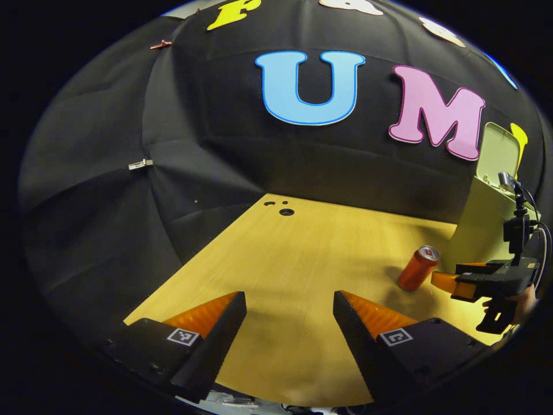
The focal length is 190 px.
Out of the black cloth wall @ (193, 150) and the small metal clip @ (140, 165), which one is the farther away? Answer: The black cloth wall
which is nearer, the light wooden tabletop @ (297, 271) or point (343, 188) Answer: The light wooden tabletop @ (297, 271)
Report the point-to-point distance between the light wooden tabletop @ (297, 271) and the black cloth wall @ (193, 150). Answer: 24.6 inches
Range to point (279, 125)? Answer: 21.6 inches
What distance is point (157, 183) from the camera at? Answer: 24.0 inches
